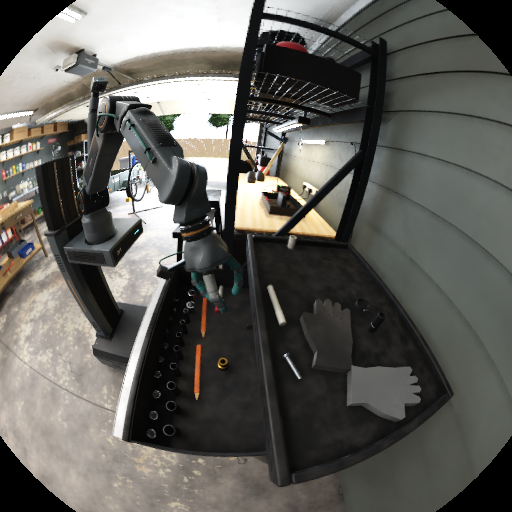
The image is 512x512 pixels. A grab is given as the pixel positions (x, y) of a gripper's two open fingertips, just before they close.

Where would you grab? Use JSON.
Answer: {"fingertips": [[169, 414], [180, 401]]}

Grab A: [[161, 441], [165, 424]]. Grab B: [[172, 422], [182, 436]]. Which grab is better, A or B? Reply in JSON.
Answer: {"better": "B", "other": "slips"}

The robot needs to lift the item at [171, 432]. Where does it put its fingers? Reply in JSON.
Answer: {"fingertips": [[171, 440], [175, 422]]}

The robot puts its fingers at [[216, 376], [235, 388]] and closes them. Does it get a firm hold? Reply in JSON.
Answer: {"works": false, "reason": "misses"}

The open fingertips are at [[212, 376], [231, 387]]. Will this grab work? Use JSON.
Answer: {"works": false, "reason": "misses"}

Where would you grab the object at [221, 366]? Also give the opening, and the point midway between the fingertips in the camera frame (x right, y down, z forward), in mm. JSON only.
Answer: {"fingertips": [[214, 366], [232, 366]], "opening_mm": 50, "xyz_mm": [-90, 309, 460]}

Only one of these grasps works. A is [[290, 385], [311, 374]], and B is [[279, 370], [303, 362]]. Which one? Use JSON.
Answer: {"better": "B", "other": "slips"}

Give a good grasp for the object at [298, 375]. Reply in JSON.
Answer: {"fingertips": [[280, 371], [301, 360]]}

